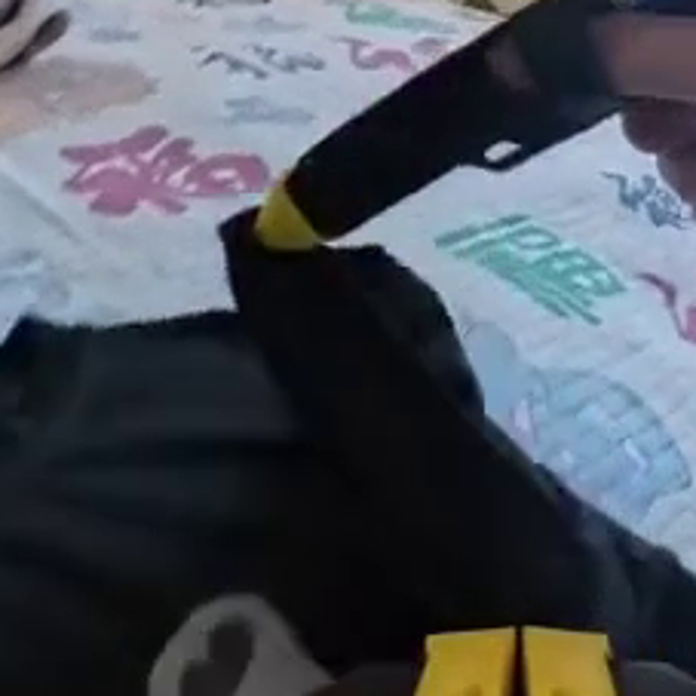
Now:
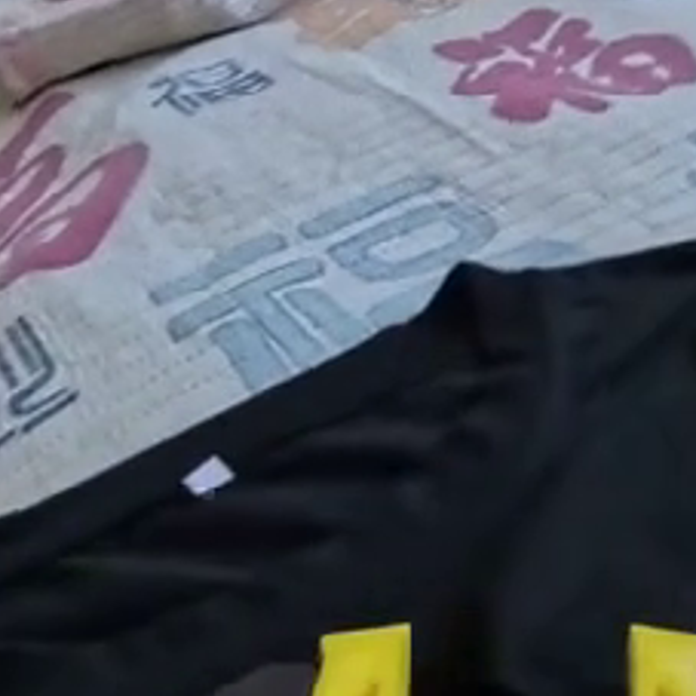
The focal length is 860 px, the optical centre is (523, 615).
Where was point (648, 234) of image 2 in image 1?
[182, 305]
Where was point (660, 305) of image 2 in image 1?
[174, 355]
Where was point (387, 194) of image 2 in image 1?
out of view
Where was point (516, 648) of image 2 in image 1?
[7, 574]
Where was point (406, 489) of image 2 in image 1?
out of view
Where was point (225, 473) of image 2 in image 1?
out of view
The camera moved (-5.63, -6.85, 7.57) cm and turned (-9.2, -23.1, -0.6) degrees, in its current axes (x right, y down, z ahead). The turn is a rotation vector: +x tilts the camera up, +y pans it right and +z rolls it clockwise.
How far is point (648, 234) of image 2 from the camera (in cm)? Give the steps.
Same point in image 1: (182, 305)
Lens distortion: too large to triangulate
Depth by eye ≈ 32.9 cm
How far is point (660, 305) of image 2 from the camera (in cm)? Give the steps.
Same point in image 1: (174, 355)
Lens distortion: too large to triangulate
Depth by eye ≈ 29.9 cm
